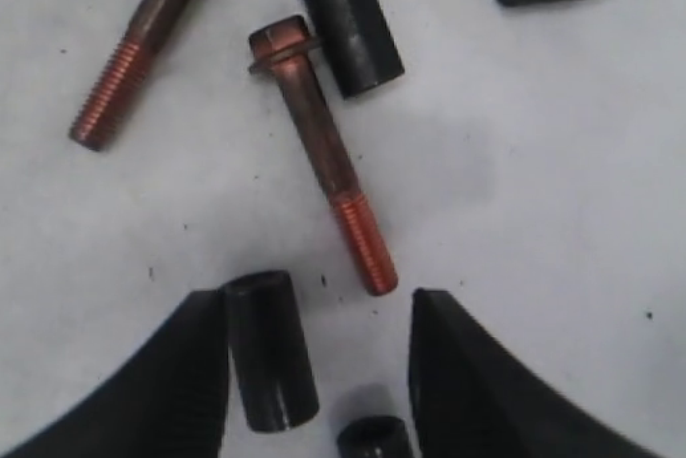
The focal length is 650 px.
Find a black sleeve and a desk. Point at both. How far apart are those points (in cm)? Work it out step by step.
Black sleeve: pixel (270, 351), depth ~ 14.7 cm
Desk: pixel (577, 203), depth ~ 19.1 cm
Offset across the image ~ 9.1 cm
Depth offset = 19.1 - 14.7 = 4.4 cm
Total distance = sqrt(offset across the image**2 + depth offset**2) = sqrt(9.1**2 + 4.4**2) = 10.1 cm
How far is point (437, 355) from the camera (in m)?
0.099
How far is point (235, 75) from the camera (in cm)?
16.4
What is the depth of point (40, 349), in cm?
14.8
